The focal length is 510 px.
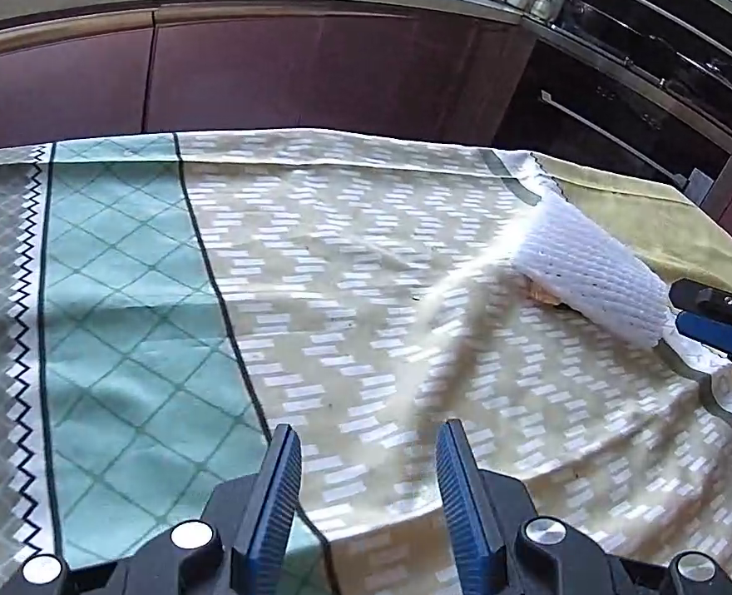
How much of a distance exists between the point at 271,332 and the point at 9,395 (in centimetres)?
11.8

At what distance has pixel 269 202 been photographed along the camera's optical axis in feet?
0.99

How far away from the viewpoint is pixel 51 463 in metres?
0.15

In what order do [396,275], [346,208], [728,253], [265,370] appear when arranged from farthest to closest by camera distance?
[728,253], [346,208], [396,275], [265,370]

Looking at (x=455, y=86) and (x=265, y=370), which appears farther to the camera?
(x=455, y=86)

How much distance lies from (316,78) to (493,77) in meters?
0.94

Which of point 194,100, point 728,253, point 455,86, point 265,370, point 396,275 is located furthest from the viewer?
point 455,86

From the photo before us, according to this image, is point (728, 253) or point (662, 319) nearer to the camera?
point (662, 319)

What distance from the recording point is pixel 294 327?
233mm

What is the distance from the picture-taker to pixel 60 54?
433 millimetres

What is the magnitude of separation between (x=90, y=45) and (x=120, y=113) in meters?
0.11

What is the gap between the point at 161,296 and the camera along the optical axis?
8.57 inches

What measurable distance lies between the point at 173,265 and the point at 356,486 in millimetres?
138

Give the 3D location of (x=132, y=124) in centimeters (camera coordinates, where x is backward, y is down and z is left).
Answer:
(-58.1, -22.2, 29.7)

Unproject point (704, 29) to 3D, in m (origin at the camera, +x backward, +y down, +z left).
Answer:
(-1.458, -1.042, -1.305)

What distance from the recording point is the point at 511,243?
1.124 ft

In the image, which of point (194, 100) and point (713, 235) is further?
point (194, 100)

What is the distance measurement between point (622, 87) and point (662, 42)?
255 millimetres

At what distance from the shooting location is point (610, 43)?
150.4 centimetres

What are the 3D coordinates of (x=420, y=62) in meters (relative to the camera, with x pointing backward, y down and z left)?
(-1.137, -0.563, -0.130)

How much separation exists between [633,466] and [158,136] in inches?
13.67

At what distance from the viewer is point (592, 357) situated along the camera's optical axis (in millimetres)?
287

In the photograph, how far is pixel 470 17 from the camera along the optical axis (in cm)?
122.4
